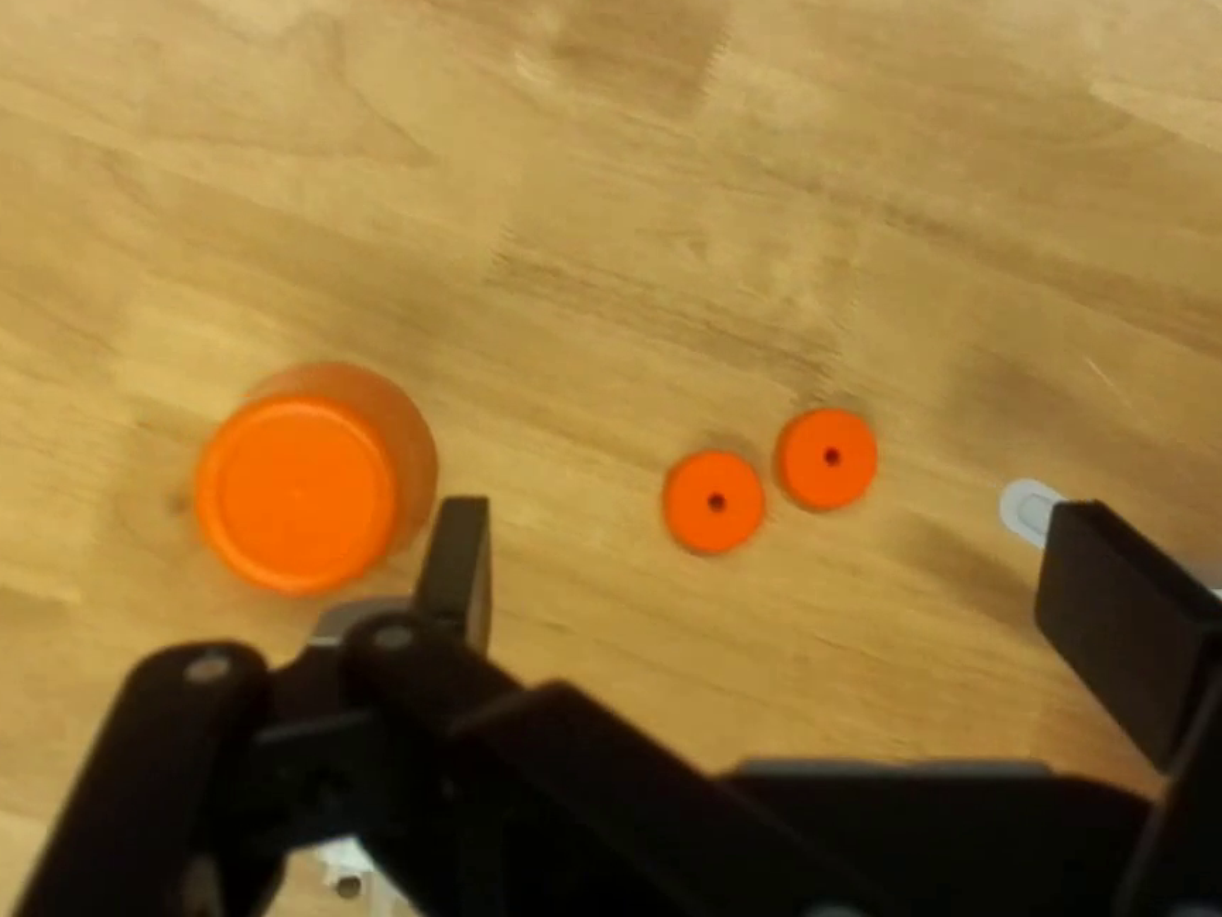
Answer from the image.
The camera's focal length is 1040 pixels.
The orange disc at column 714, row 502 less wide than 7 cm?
yes
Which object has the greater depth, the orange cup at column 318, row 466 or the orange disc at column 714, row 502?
orange disc
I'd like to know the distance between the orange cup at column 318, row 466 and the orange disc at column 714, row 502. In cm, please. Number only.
15.8
